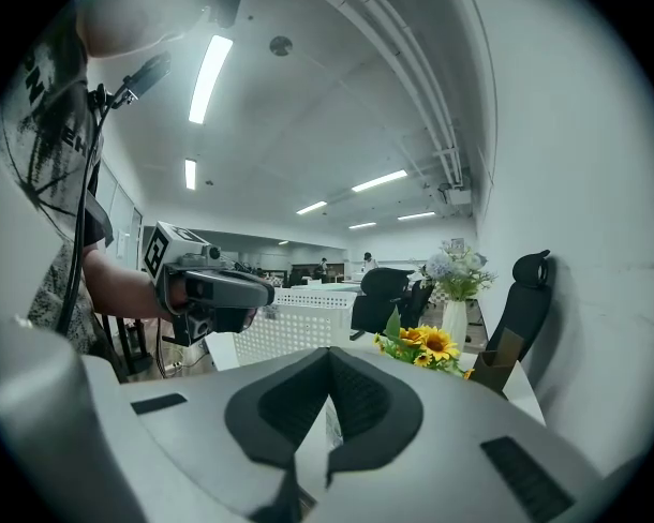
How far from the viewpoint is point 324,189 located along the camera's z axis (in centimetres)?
491.5

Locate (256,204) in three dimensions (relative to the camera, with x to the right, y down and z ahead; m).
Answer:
(-2.429, -1.998, 5.244)

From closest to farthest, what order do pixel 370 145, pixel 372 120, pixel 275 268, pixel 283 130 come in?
pixel 372 120 → pixel 283 130 → pixel 370 145 → pixel 275 268

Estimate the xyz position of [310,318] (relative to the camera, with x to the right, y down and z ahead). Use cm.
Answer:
(-3.6, 12.5, 34.0)

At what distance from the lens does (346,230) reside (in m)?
7.024

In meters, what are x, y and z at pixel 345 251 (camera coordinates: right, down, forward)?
(0.829, -0.451, 7.126)

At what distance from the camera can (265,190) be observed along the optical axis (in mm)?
4845

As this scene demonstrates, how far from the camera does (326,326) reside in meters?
0.332

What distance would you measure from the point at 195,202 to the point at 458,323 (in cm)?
599.4

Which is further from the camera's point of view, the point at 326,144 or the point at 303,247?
the point at 303,247

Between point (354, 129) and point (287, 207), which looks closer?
point (354, 129)

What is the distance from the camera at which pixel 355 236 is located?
664.2 centimetres

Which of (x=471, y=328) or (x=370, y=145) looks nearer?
(x=471, y=328)

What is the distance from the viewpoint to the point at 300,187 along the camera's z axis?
15.627 ft

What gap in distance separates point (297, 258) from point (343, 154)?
389.3cm

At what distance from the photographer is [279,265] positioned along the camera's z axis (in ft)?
18.792

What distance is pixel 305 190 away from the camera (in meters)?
4.971

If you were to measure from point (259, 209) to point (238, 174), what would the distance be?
1.668 metres

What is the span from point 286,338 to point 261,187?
5.350 m

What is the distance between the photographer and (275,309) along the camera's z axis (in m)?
0.361

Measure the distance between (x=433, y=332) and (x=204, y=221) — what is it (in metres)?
5.527

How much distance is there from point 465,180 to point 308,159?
3.647m

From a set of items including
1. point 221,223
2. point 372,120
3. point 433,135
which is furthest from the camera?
point 221,223
